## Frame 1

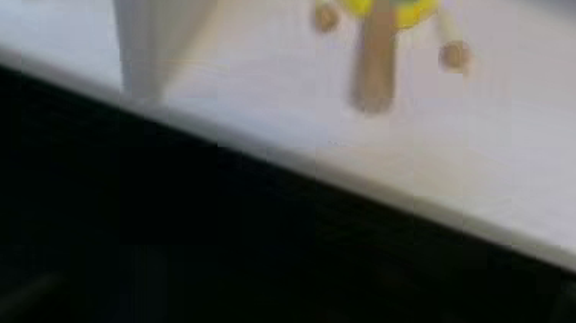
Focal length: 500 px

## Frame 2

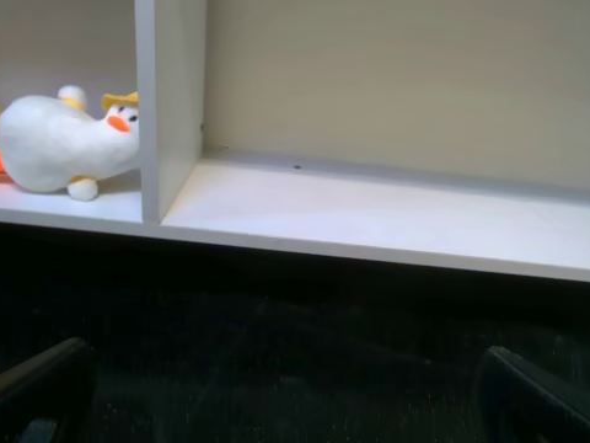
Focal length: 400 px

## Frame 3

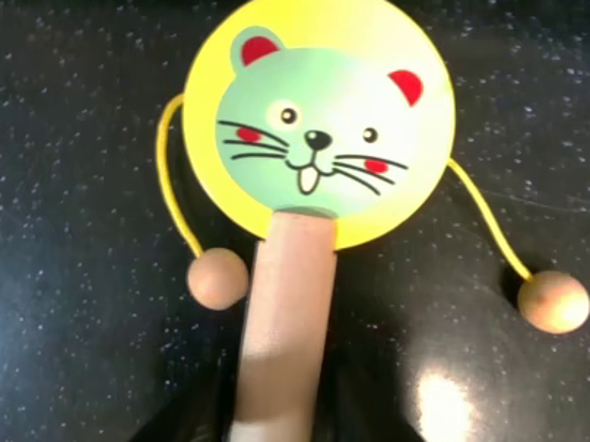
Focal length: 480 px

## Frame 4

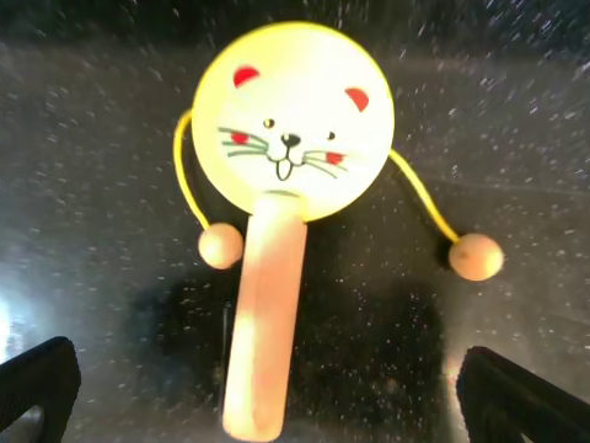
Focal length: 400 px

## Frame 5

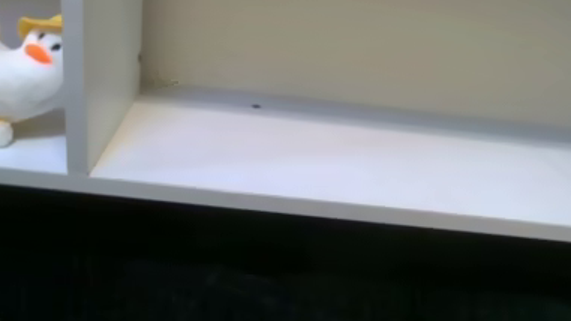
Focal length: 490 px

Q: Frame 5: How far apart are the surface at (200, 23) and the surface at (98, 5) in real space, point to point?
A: 17.4 cm
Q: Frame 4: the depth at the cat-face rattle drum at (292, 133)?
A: 9.6 cm
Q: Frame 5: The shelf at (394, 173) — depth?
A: 37.7 cm
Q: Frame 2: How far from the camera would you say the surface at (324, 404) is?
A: 27.9 cm
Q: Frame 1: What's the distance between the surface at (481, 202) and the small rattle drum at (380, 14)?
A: 9.6 cm
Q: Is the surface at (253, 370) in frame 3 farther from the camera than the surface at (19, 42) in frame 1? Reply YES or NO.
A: NO
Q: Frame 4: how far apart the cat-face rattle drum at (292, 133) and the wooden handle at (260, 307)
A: 4.2 cm
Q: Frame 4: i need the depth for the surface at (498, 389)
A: 8.4 cm
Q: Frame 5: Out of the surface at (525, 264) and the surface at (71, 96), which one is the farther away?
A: The surface at (525, 264)
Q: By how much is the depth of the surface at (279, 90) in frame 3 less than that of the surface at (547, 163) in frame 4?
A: 2.9 cm
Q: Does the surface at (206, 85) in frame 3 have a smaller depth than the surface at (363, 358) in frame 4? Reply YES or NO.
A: YES
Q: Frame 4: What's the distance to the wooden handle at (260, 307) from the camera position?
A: 9.5 cm
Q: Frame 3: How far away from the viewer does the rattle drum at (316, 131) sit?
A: 8.2 cm
